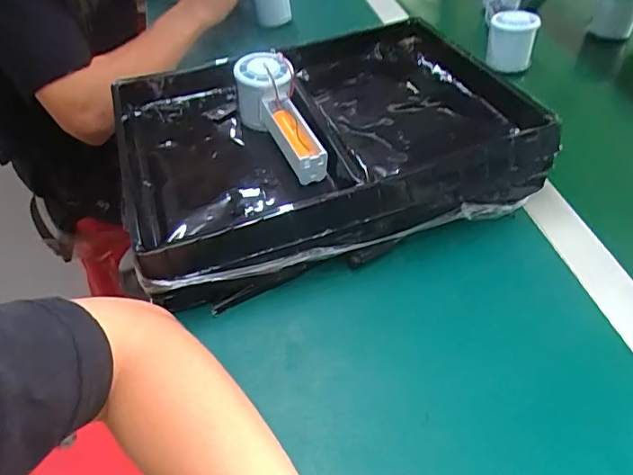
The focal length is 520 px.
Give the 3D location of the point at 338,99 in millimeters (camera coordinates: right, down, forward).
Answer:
(25, -154, 581)

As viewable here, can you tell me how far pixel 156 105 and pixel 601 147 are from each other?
1332 millimetres

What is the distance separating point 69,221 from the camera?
3.197 feet

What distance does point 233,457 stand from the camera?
28.9cm

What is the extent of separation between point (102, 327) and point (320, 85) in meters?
0.428

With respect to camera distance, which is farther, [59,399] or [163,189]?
[163,189]

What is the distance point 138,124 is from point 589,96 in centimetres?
127.3

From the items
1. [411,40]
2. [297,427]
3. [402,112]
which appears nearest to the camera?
[297,427]

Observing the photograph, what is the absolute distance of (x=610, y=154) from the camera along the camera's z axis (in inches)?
58.37

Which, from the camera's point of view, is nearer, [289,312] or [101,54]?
[289,312]

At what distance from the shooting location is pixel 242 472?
0.936ft

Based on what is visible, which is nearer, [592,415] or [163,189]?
[592,415]

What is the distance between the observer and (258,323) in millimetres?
415

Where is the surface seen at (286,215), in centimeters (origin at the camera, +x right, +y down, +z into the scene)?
(-2.3, -1.7, 40.6)

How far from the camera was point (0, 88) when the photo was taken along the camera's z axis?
2.159 ft

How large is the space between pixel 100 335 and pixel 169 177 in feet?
0.718

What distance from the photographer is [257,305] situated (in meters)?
0.430

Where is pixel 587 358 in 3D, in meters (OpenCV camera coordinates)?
(0.204, 0.091, 0.393)

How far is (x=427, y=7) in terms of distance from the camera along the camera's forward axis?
33.58 inches

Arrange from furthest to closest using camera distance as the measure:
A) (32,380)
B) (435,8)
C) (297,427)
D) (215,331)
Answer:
1. (435,8)
2. (215,331)
3. (297,427)
4. (32,380)

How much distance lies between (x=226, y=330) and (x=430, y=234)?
0.638 feet

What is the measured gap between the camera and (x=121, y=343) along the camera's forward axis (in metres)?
0.319

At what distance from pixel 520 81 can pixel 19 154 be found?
771 mm
